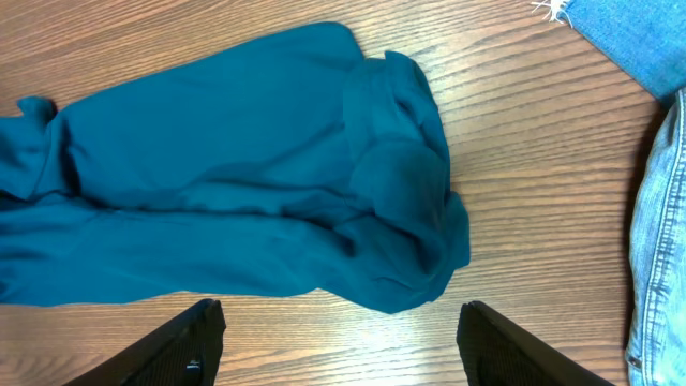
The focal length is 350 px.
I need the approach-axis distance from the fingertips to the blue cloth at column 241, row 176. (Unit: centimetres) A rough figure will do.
26 cm forward.

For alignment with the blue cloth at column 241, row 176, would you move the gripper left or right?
The answer is left.

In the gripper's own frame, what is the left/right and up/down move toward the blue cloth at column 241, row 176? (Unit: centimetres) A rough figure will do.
Go 10 cm left and 6 cm down.

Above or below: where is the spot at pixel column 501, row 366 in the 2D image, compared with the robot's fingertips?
The spot at pixel column 501, row 366 appears below the robot's fingertips in the 2D image.

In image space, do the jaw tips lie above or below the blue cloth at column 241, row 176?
The jaw tips appear below the blue cloth at column 241, row 176 in the photo.

